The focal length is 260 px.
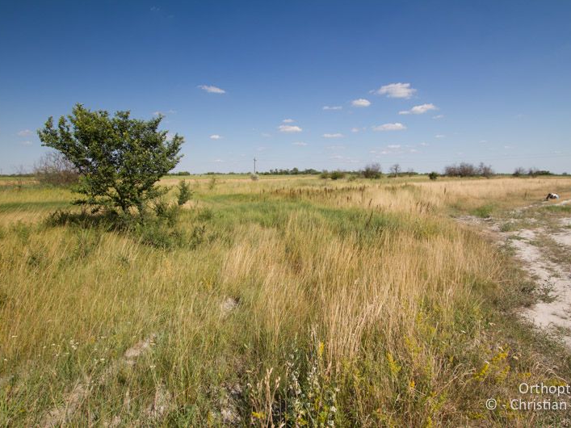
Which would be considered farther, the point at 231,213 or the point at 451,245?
the point at 231,213

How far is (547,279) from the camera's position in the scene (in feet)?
14.2

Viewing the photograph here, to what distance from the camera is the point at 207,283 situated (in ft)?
12.3

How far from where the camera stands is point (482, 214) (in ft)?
39.3

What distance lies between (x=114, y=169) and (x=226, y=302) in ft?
15.2

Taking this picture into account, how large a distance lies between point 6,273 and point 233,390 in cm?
370

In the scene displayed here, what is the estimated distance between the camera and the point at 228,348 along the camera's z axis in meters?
2.54

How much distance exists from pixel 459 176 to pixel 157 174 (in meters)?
76.6

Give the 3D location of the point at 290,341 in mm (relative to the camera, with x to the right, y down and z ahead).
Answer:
(57, 1281, 2581)

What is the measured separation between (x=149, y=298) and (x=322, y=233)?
4002 millimetres

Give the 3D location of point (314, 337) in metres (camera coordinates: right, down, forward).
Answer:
(0.25, 1.05, 2.19)

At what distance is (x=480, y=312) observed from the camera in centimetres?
319

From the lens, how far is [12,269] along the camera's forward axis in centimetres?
391

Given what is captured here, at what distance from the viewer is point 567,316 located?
323 centimetres

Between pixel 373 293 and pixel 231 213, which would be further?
pixel 231 213

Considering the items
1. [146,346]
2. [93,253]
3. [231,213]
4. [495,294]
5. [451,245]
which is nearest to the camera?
[146,346]

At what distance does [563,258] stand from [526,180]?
137 feet

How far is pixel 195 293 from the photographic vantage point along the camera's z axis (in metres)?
3.30

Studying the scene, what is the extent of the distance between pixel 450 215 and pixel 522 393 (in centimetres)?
1242

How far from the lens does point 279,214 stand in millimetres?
9146

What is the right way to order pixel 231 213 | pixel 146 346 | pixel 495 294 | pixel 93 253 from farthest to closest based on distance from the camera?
pixel 231 213 → pixel 93 253 → pixel 495 294 → pixel 146 346

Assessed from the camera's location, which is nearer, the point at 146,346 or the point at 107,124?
the point at 146,346

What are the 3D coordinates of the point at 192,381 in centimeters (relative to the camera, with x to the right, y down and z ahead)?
(-72, 132, 207)
